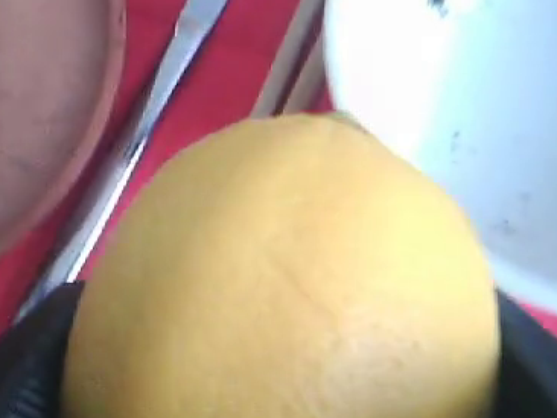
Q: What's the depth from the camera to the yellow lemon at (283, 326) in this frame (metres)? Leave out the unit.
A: 0.08
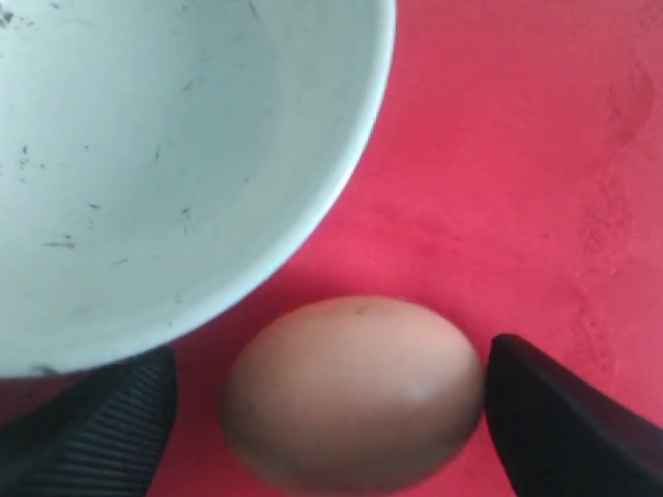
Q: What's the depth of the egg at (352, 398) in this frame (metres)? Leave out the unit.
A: 0.10
